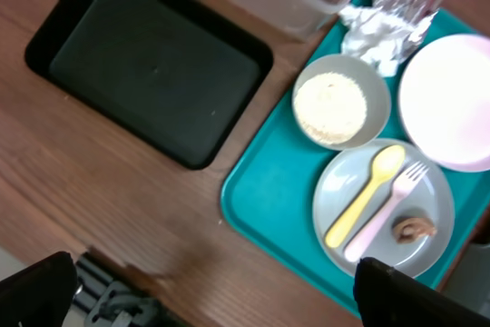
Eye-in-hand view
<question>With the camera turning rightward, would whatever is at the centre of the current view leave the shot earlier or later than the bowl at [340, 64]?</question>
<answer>Earlier</answer>
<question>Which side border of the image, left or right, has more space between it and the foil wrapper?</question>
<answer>Left</answer>
